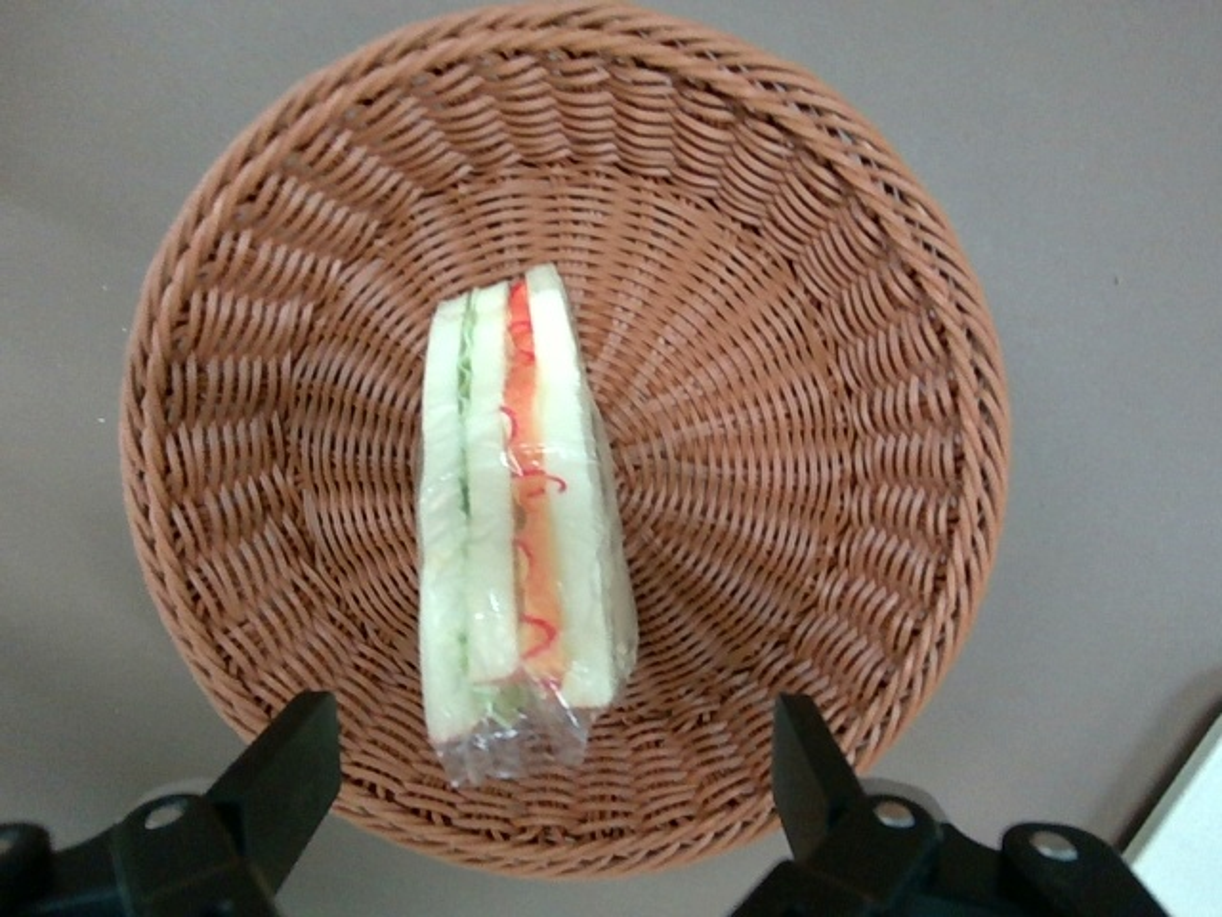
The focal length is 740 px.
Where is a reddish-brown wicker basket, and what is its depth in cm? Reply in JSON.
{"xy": [802, 480], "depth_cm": 28.0}
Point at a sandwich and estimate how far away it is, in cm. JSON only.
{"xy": [520, 518], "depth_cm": 20.2}
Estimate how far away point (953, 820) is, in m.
0.32
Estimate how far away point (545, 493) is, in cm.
20.5
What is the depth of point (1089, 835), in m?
0.10
